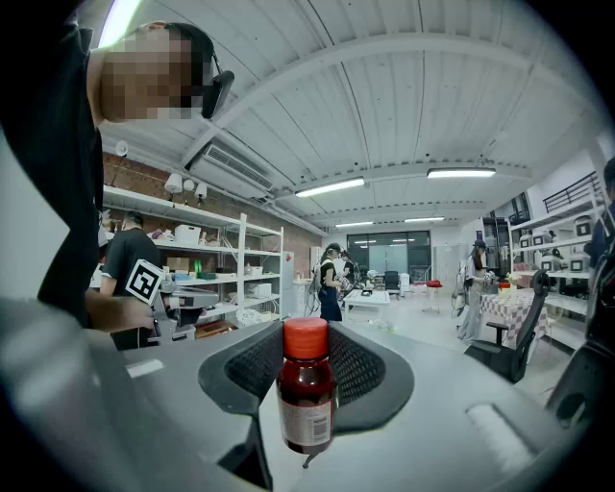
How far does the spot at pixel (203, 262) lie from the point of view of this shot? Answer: approx. 6.7 feet
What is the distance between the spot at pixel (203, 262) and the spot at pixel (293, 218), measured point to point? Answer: approx. 8.0 feet
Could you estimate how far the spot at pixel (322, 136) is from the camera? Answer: approx. 5.3 feet
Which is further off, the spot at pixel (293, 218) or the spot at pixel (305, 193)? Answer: the spot at pixel (293, 218)
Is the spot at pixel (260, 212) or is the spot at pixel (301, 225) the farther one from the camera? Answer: the spot at pixel (301, 225)
